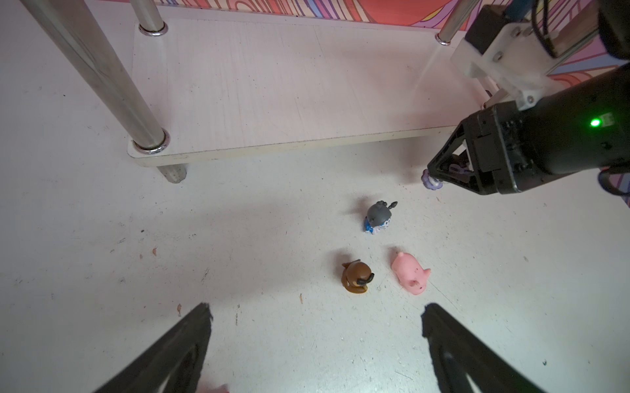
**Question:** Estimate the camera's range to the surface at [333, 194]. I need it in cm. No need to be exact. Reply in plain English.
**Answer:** Its depth is about 30 cm.

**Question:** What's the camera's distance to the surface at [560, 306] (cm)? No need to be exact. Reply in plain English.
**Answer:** It's about 31 cm away.

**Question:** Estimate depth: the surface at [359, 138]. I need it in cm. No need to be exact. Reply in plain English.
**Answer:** Around 27 cm.

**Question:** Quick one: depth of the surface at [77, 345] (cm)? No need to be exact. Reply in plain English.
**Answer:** 19 cm.

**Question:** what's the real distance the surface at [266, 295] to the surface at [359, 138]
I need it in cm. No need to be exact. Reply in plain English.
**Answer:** About 20 cm, straight-line.

